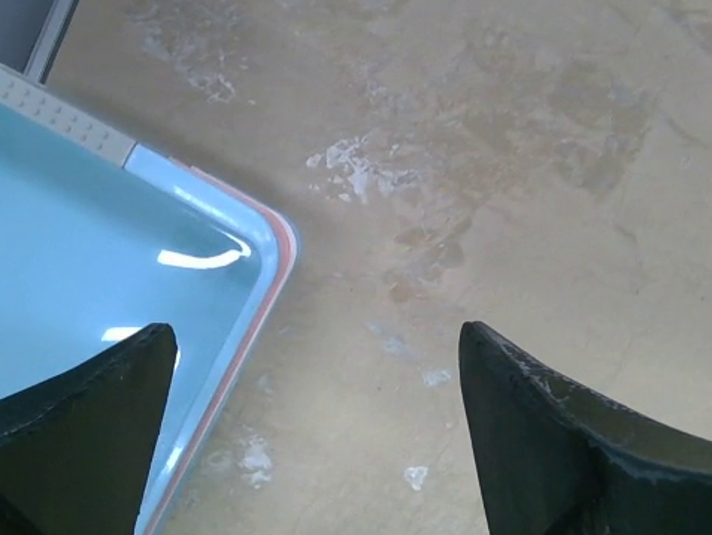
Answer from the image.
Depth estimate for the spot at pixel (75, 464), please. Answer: About 93 millimeters from the camera.
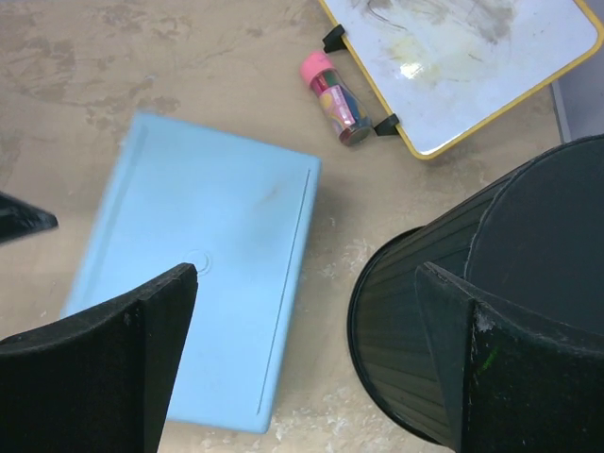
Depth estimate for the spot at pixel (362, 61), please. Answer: About 473 millimeters from the camera.
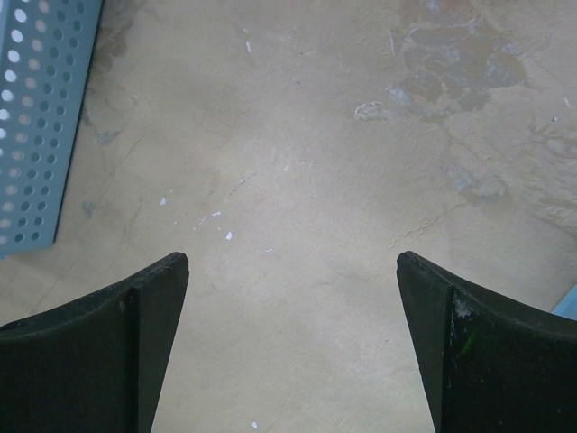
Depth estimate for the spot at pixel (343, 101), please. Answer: About 270 millimeters from the camera.
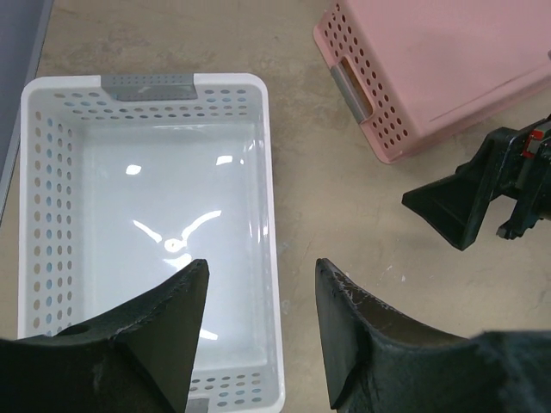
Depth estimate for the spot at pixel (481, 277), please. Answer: About 423 millimeters from the camera.
